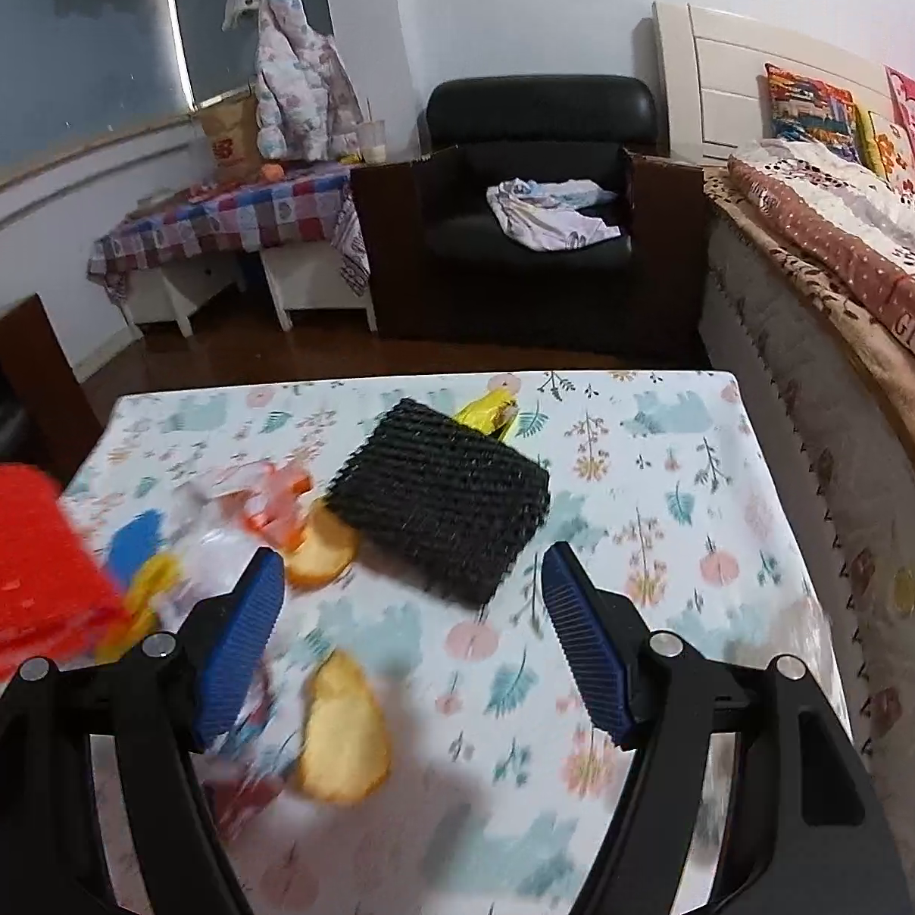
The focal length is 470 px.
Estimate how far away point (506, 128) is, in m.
1.315
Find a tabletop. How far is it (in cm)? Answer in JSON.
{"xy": [676, 477], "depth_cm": 24.2}
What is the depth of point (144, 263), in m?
1.553
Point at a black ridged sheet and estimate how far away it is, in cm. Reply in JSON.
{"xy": [441, 500], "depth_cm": 22.2}
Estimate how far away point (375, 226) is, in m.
1.182
